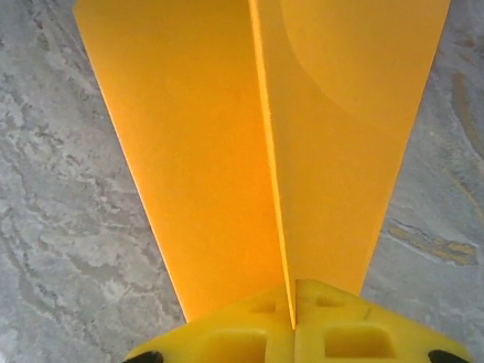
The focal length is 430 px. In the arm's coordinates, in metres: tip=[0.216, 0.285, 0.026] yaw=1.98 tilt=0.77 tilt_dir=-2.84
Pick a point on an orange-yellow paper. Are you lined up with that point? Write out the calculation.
Orange-yellow paper: at (260, 19)
Spot straight below the gripper: (290, 303)
Error right in the picture ≈ -0.008 m
Error up in the picture ≈ 0.077 m
Picture right, in the arm's axes = (cos(yaw), sin(yaw)) = (cos(1.98), sin(1.98)) = (-0.398, 0.917)
Picture up, in the arm's axes = (-sin(yaw), cos(yaw)) = (-0.917, -0.398)
Move = error right × picture right + error up × picture up = -0.008 × (-0.398, 0.917) + 0.077 × (-0.917, -0.398) = (-0.067, -0.038) m
New position = tip + move = (0.216, 0.285) + (-0.067, -0.038) = (0.149, 0.247) m
Length of the move = √((-0.067)² + (-0.038)²) = 0.077 m
Lined up (within 0.02 m)? 0.077 ≥ 0.02, so no
